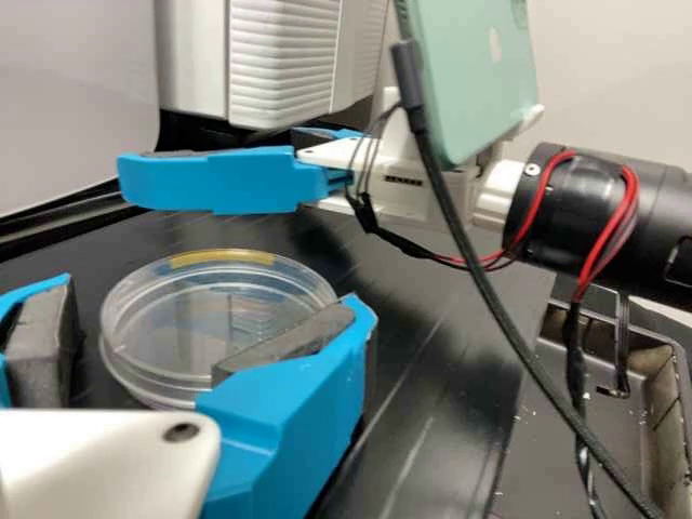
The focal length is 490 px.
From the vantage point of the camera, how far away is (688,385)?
42.6cm

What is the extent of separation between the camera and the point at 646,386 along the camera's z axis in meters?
0.487

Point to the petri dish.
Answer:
[217, 325]

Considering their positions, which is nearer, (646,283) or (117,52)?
(646,283)

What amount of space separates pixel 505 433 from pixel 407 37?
0.143 m

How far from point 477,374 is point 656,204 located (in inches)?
3.79

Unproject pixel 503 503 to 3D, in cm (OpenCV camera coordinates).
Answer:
(10.9, 16.8, 33.2)

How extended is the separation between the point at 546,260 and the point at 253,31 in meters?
0.270

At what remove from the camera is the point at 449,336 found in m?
0.234

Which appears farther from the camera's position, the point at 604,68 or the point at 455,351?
the point at 604,68

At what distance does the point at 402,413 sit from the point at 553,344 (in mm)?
390

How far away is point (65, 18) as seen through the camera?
0.281m

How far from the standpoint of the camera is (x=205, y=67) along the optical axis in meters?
0.378

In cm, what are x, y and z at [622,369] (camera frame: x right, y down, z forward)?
(16.5, 6.7, 28.8)

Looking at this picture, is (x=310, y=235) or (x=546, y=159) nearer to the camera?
(x=546, y=159)

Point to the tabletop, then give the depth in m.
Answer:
(427,369), 0.210 m

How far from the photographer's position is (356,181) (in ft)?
0.800

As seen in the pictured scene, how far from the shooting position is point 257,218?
1.076ft

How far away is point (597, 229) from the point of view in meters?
0.190
